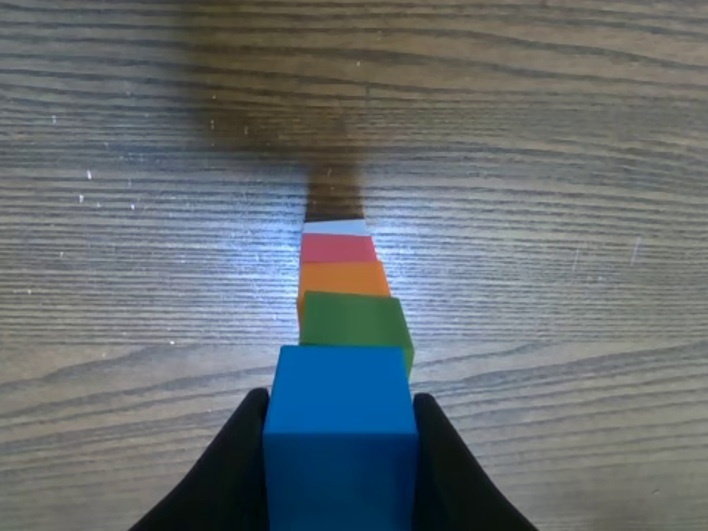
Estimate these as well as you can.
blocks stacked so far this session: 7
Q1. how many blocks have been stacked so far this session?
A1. 7 blocks have been stacked so far this session.

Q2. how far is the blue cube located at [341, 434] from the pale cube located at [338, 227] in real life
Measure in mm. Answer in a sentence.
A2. Taking depth into account, the pale cube located at [338, 227] and the blue cube located at [341, 434] are 126 mm apart.

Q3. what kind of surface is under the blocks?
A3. it's a brownish surface with a wood grain pattern.

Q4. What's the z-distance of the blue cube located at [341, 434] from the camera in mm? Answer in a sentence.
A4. The blue cube located at [341, 434] lies at roughly 79 mm from the camera.

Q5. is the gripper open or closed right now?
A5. it's closed around the blue block.

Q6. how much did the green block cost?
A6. i can't tell what the green block cost from a photo.

